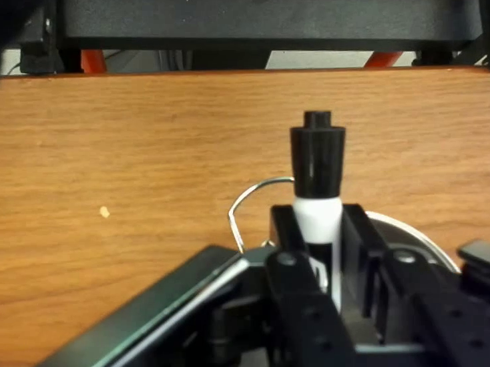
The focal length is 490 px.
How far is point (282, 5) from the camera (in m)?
0.297
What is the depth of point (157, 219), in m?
0.239
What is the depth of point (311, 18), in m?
0.297
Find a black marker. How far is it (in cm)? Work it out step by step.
Position in the image: (318, 211)
Endpoints: (294, 210), (342, 210)
Apparent size = 342 − 294 = 48 px
Real size ≈ 1.6 cm
Distance from the camera = focal length × real size ÷ apparent size = 490 × 1.6 ÷ 48 = 16.3 cm
